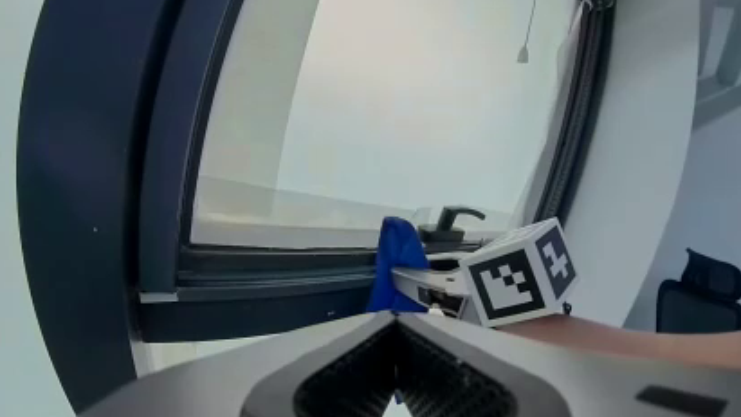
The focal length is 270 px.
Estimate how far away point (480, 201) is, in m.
0.57
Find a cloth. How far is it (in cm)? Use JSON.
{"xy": [399, 262], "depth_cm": 32.2}
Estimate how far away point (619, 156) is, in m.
0.60
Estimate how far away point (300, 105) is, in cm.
29.4
